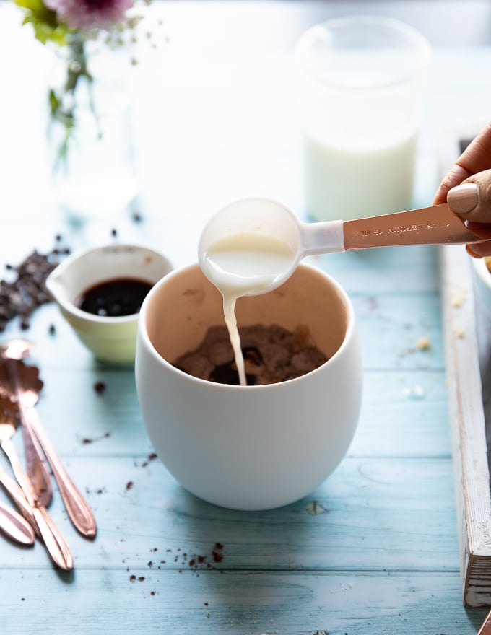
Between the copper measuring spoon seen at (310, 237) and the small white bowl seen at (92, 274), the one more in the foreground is the copper measuring spoon.
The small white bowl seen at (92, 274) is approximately six centimetres in width.
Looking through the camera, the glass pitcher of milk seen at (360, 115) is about seventy-one centimetres away.
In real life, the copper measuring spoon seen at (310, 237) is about thirteen centimetres long.
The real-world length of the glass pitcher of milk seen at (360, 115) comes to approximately twelve centimetres.
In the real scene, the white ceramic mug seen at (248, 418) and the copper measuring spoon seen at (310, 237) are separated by eight centimetres, point to point.
